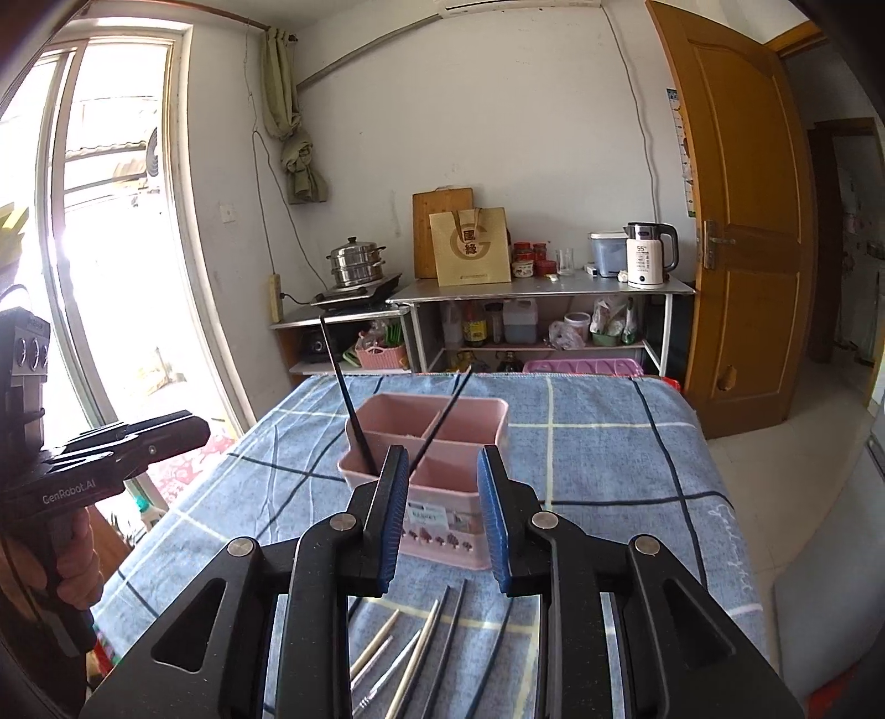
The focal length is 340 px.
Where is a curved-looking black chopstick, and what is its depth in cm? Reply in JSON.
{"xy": [447, 647], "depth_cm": 21.5}
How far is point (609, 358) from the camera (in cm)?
142.7
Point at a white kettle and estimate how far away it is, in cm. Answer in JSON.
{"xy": [646, 268], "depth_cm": 99.7}
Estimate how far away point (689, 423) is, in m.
0.415
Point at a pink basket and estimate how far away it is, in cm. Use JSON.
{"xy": [615, 365], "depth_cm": 136.2}
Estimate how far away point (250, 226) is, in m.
1.312
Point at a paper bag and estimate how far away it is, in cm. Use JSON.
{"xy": [471, 253], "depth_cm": 133.9}
